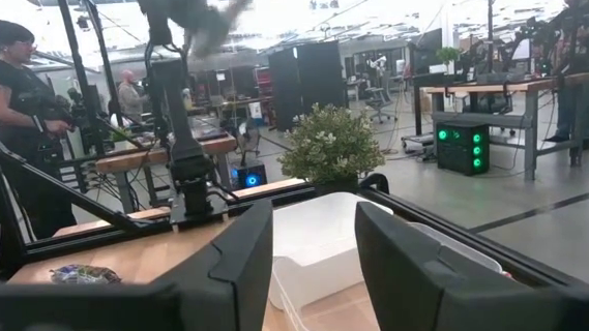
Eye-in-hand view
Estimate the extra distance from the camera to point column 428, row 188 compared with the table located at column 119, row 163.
138 cm

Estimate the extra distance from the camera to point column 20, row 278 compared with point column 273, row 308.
17 cm

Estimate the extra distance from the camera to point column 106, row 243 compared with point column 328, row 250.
26 cm

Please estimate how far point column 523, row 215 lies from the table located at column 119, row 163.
270 cm

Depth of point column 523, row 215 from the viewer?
241 cm

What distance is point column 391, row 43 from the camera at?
504 cm

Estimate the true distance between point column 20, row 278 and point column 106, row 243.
15 cm

